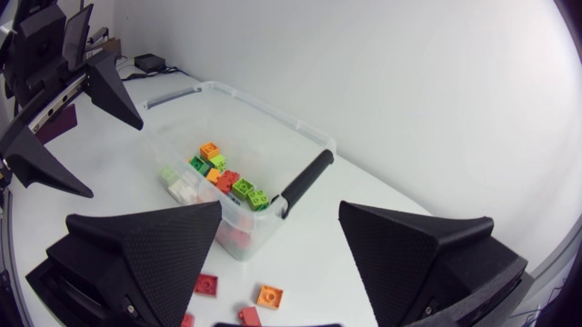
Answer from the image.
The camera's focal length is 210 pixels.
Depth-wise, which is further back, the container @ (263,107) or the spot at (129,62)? I think the spot at (129,62).
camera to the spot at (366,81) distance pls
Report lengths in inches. Looks like 18.4 inches.
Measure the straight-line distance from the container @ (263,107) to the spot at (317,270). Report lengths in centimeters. Estimated: 29.0 centimeters.
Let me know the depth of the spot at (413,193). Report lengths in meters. 0.502 meters.
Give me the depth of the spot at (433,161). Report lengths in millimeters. I'd estimate 434 millimeters.
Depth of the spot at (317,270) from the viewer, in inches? Roughly 12.0 inches from the viewpoint.
